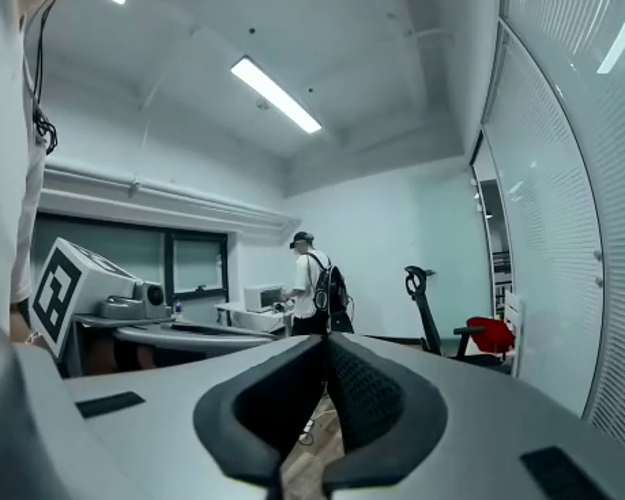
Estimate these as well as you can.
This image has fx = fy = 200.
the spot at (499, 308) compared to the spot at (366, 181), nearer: spot at (499, 308)
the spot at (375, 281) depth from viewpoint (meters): 2.9
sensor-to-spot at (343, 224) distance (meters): 3.1
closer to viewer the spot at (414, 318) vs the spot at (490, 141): spot at (490, 141)
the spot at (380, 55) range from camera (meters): 1.6
